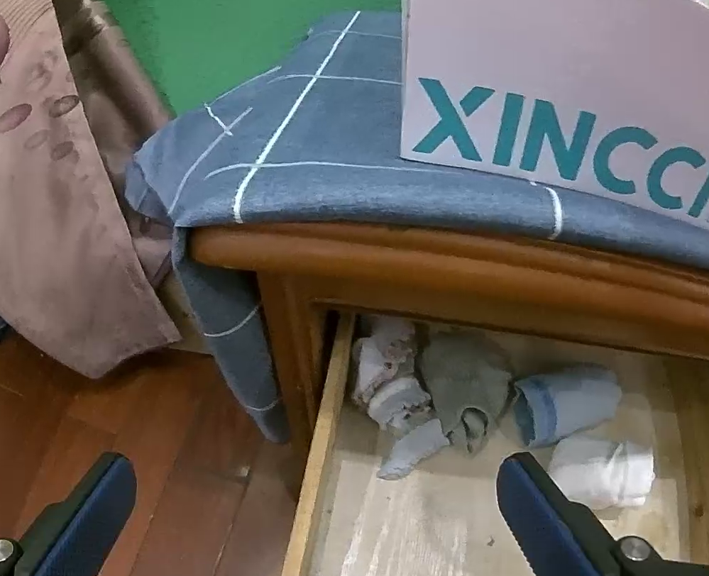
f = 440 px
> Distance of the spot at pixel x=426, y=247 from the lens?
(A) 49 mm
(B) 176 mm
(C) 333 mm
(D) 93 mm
B
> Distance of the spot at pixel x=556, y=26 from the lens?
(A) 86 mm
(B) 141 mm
B
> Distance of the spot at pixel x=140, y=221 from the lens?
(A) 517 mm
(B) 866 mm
A
